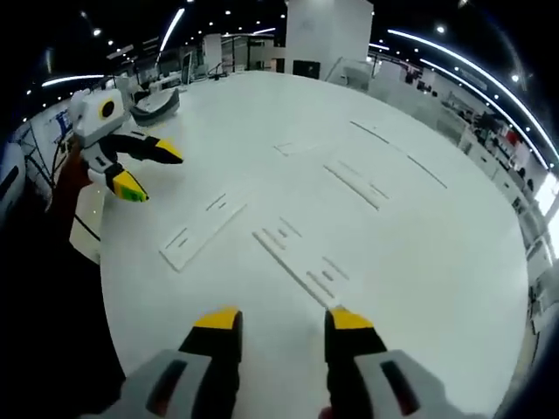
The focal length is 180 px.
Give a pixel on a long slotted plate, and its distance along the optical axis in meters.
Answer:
(302, 258), 0.167 meters

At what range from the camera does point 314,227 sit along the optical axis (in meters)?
0.190

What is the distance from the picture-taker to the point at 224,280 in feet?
0.490

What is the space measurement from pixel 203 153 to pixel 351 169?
0.793ft

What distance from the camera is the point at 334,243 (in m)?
0.179

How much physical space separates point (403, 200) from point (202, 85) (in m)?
1.201

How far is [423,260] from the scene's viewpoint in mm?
167

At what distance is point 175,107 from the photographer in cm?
41.9

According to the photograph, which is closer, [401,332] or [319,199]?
[401,332]

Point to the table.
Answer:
(453, 263)

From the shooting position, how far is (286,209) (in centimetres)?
20.3

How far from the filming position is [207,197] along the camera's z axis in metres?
0.210

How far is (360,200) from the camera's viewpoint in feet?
0.722

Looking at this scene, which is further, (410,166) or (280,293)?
(410,166)

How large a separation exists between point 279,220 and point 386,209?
0.141m

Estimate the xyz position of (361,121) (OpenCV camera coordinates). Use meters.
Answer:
(0.221, -0.278, 0.427)

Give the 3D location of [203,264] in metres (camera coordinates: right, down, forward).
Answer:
(-0.073, 0.040, 0.157)

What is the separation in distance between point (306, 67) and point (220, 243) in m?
2.882
